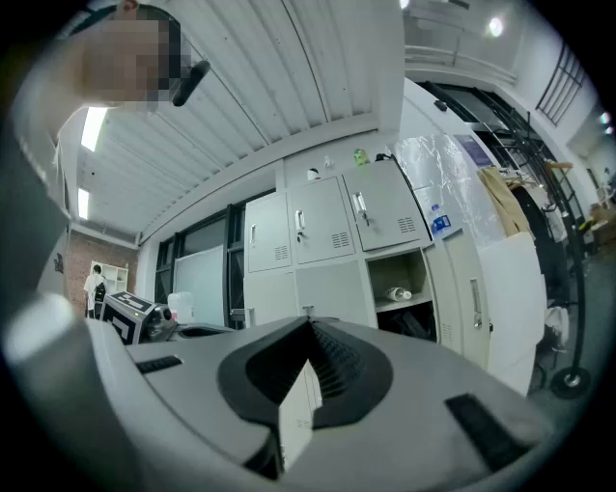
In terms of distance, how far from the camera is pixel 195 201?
1.838 m

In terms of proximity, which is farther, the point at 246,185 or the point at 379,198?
the point at 246,185

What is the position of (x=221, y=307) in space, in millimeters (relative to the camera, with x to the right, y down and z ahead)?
(-1129, 805, 1670)

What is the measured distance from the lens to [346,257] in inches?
23.61

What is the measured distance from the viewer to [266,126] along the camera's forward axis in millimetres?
1273

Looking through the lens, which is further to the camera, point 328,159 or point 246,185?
point 246,185

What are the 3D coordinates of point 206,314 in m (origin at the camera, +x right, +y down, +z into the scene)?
(-1.466, 0.985, 1.746)

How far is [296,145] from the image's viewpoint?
1.376 meters

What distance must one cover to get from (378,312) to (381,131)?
1.661 metres

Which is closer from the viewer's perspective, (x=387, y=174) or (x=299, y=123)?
(x=387, y=174)

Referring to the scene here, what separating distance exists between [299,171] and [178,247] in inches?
114.42

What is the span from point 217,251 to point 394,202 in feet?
7.129

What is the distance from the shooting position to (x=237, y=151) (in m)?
1.496

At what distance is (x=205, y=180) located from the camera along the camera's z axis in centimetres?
180.8

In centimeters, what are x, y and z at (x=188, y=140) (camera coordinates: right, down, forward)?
(-135.2, -119.2, 114.8)

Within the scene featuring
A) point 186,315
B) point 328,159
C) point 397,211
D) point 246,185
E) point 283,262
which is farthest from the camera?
point 246,185

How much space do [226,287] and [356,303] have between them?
1.623m

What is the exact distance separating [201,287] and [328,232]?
7.305 feet

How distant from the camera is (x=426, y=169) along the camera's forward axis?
549 millimetres

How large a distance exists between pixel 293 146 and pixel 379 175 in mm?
1179

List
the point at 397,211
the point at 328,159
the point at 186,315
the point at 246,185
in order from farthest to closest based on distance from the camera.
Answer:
the point at 246,185 → the point at 186,315 → the point at 328,159 → the point at 397,211

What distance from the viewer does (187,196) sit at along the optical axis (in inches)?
75.73

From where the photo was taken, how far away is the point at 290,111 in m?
1.143
